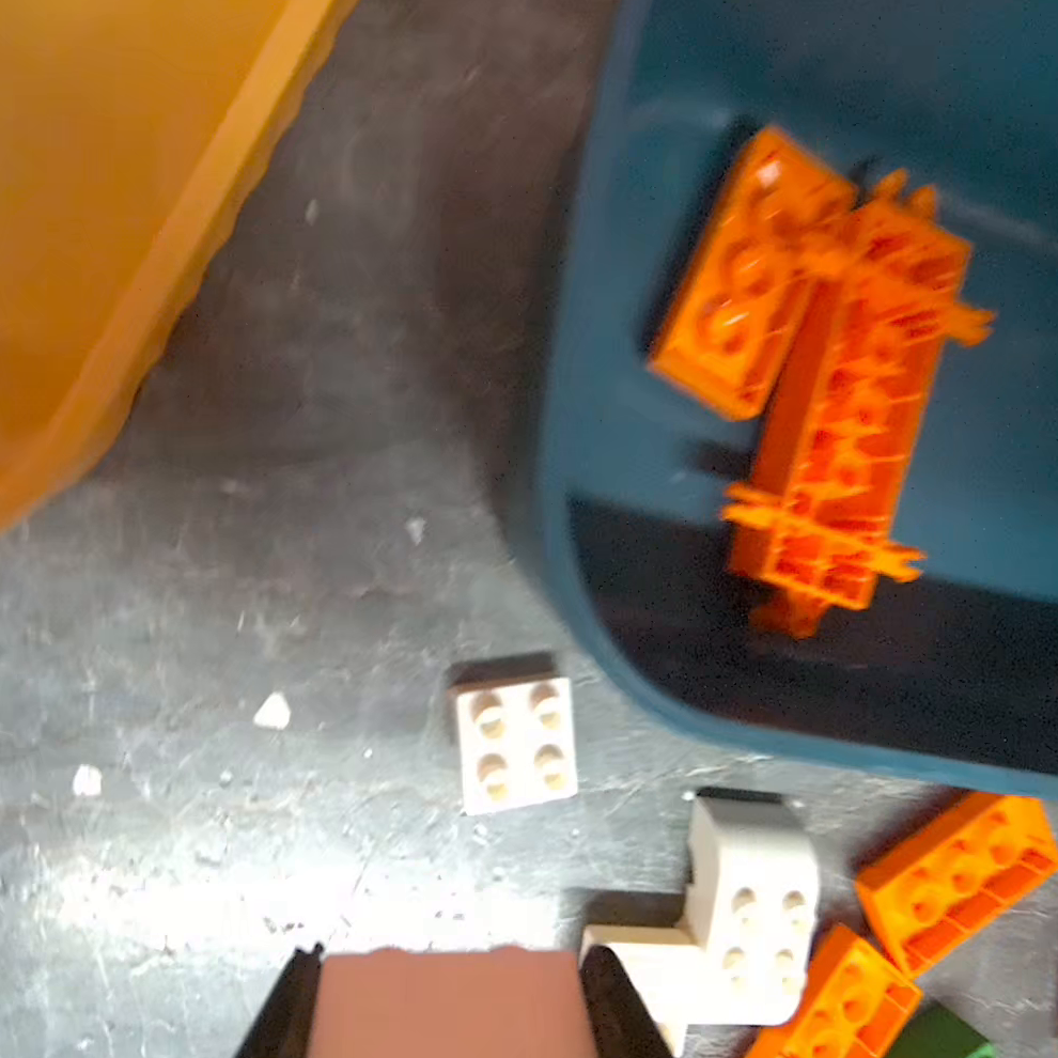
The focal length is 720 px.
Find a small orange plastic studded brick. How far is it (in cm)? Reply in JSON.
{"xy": [981, 854], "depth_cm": 22.8}
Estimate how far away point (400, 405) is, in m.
0.19
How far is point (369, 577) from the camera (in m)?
0.19
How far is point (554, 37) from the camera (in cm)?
19.1
